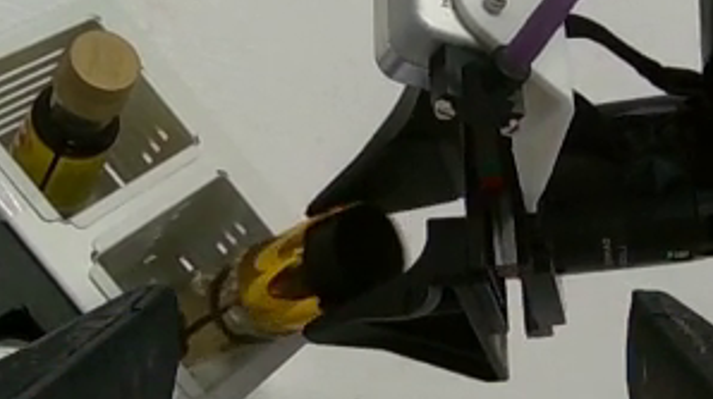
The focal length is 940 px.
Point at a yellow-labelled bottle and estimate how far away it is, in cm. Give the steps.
Pixel: (70, 132)
Edges: (37, 102), (116, 135)
Apparent span = √((116 − 37)² + (135 − 102)²) = 86 px
Actual span ≈ 3.4 cm
Depth = focal length × actual span ÷ apparent span = 940 × 3.4 ÷ 86 = 37.2 cm
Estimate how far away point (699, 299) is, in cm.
78.0
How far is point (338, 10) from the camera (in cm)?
69.7
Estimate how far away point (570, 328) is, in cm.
68.9
